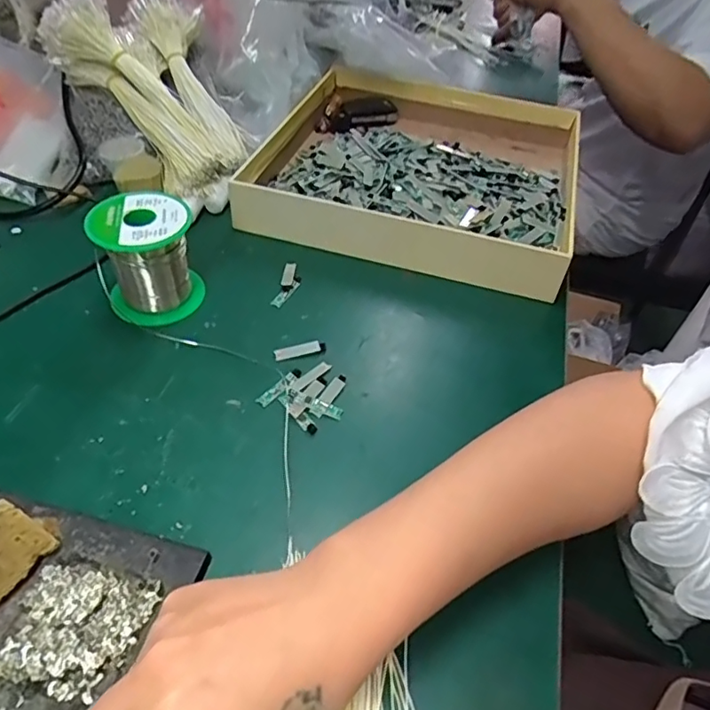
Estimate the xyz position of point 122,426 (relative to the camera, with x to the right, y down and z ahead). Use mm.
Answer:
(-143, 44, 345)

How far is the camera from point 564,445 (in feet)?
0.903

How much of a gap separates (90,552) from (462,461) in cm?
19.1

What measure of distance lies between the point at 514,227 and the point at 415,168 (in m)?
0.107

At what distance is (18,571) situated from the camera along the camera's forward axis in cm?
26.4

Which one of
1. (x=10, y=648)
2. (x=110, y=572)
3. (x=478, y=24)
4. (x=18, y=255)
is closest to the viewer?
(x=10, y=648)

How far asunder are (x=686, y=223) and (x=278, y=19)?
0.728 metres

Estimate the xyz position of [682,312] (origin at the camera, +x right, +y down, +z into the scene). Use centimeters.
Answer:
(60.8, -7.8, 104.7)

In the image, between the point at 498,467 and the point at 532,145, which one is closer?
the point at 498,467

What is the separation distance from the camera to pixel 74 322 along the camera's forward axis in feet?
1.312

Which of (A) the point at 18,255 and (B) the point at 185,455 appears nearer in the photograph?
(B) the point at 185,455

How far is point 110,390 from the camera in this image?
1.188 feet

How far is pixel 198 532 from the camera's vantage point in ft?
0.998

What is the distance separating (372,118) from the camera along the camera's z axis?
59.7cm

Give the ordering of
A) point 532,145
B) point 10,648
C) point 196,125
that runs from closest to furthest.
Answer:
point 10,648, point 196,125, point 532,145

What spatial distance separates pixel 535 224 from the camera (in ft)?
1.499

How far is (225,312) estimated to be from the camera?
1.382ft

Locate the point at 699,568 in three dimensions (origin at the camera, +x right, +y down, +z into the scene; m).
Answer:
(0.164, 0.102, 0.268)

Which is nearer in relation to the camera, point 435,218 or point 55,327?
point 55,327

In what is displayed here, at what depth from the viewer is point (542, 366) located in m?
0.400

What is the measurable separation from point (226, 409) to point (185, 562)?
0.105 meters

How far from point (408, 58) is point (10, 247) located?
39.8cm

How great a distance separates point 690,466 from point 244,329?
0.946ft
